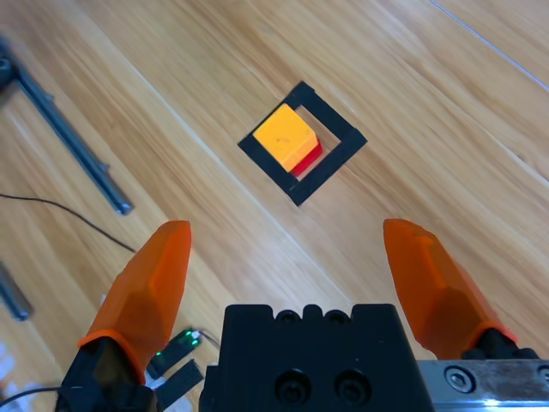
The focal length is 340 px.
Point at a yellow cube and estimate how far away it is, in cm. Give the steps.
Position in the image: (285, 133)
Edge pixels: (268, 118), (305, 156)
Span in pixels = sqrt((305 - 268)^2 + (156 - 118)^2) = 53 px
Actual span: about 4.7 cm
Depth = focal length * actual span / span in pixels = 340 * 4.7 / 53 = 30.2 cm
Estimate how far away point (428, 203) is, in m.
0.338
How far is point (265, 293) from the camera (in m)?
0.363
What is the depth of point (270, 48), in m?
0.390
